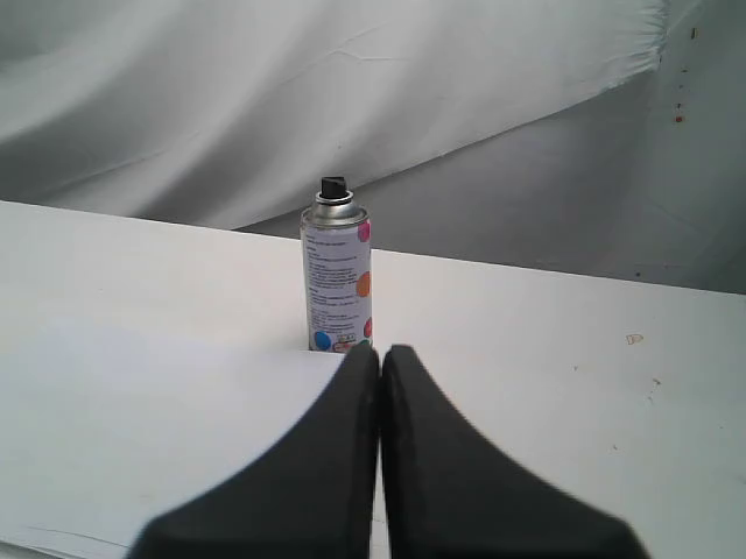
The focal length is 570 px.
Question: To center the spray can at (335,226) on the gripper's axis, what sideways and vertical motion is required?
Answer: left by 2.7 centimetres, down by 6.5 centimetres

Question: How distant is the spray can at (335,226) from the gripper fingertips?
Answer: 35.1 centimetres

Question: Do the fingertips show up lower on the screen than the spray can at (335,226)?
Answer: yes

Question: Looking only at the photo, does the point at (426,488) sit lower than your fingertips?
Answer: yes

